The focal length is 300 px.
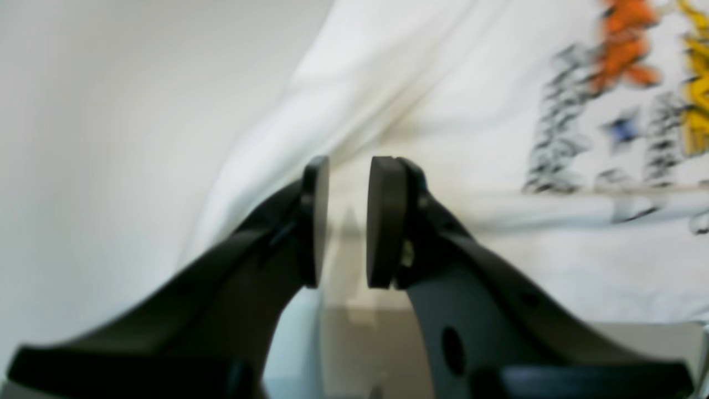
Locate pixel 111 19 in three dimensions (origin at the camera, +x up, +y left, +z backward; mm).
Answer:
(100, 135, -160)

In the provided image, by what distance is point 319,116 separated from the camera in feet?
0.56

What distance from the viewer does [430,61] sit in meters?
0.18

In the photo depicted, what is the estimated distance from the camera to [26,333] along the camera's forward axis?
0.15m

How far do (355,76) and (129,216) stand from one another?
0.15m

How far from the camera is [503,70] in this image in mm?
194

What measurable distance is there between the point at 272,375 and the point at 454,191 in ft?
0.47

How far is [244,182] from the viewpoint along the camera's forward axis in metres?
0.16

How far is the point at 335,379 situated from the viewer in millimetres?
164

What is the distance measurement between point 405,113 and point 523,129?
0.08 metres

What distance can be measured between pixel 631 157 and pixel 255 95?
24.2 cm

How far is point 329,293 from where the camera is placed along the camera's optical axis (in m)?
0.17

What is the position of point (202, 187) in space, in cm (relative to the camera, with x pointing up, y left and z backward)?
(0.8, 8.7, -16.5)

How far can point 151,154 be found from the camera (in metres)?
0.16

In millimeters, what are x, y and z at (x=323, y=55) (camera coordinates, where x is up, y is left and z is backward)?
(86, 21, -175)

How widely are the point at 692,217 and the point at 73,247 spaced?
36.3 cm

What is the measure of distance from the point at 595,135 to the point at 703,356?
0.15 meters

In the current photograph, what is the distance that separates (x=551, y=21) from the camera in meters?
0.20
